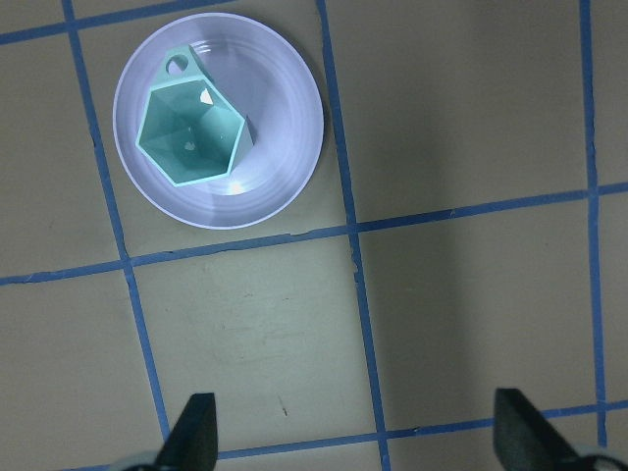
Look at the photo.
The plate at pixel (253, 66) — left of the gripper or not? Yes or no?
Yes.
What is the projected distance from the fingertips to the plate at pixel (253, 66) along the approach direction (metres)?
0.297 m.
